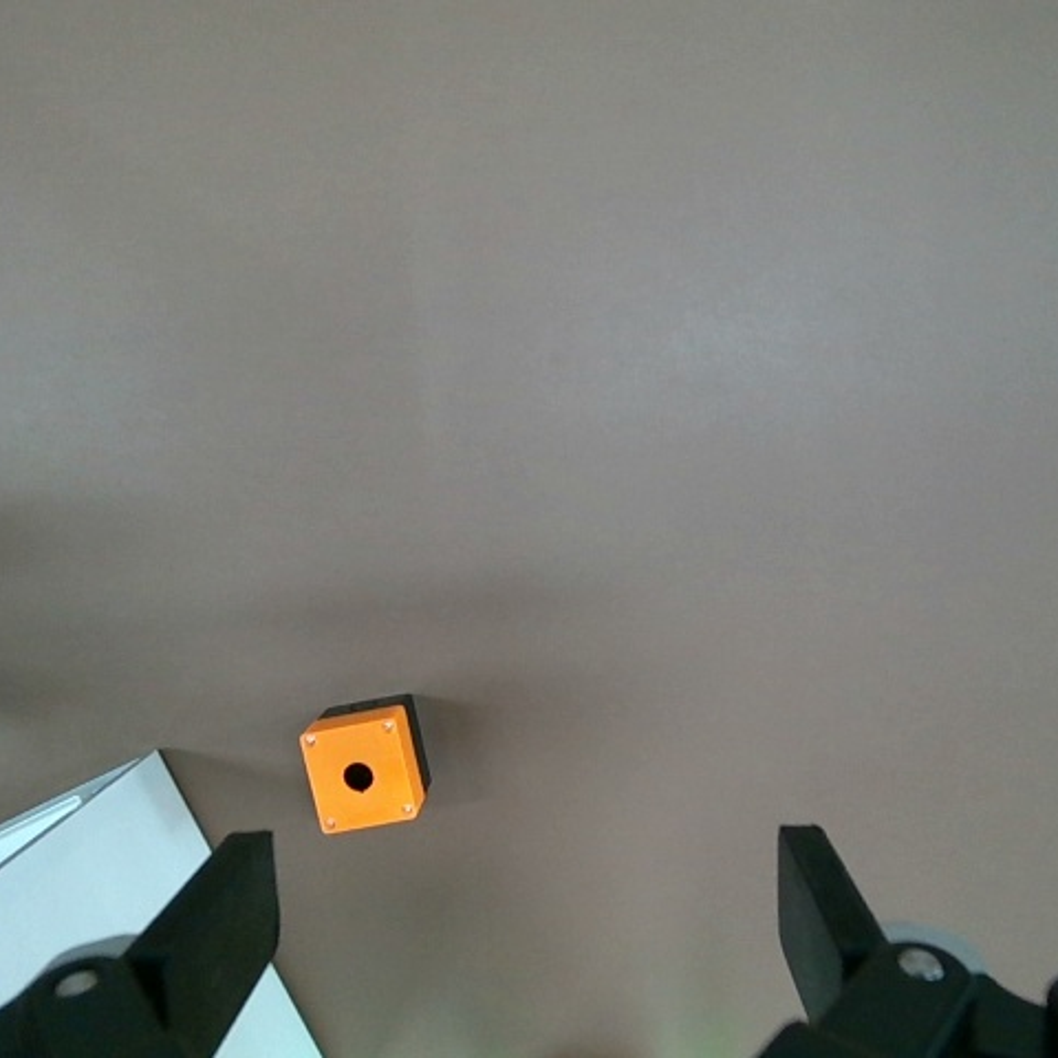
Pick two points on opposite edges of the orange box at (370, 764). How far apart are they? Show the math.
Actual span ≈ 8.4 cm
Opposite edges: (309, 777), (424, 753)
Span in the image = √((424 − 309)² + (777 − 753)²) = 117 px
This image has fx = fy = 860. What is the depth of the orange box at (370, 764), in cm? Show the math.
Distance from the camera = focal length × actual span ÷ span in the image = 860 × 8.4 ÷ 117 = 61.7 cm
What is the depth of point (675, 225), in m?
0.63
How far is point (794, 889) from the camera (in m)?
0.14
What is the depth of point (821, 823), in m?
0.69
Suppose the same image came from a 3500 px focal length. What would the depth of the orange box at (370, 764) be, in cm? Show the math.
Distance from the camera = focal length × actual span ÷ span in the image = 3500 × 8.4 ÷ 117 = 251.3 cm
